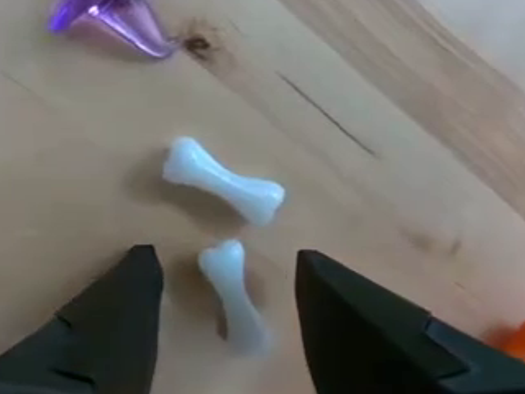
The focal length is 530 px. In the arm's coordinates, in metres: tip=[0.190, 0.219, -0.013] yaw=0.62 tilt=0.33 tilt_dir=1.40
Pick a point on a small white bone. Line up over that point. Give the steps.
Small white bone: pixel (227, 289)
Where the gripper would land: (234, 277)
Error right in the picture ≈ -0.001 m
Error up in the picture ≈ -0.003 m
Picture right, in the arm's axes = (cos(yaw), sin(yaw)) = (cos(0.62), sin(0.62)) = (0.814, 0.581)
Picture up, in the arm's axes = (-sin(yaw), cos(yaw)) = (-0.581, 0.814)
Move = error right * picture right + error up * picture up = -0.001 * (0.814, 0.581) + (-0.003) * (-0.581, 0.814) = (0.001, -0.003) m
Target = tip + move = (0.190, 0.219) + (0.001, -0.003) = (0.191, 0.216) m
Length of the move = sqrt(0.001^2 + (-0.003)^2) = 0.003 m
Lined up before moving (within 0.02 m)? 0.003 < 0.02, so yes
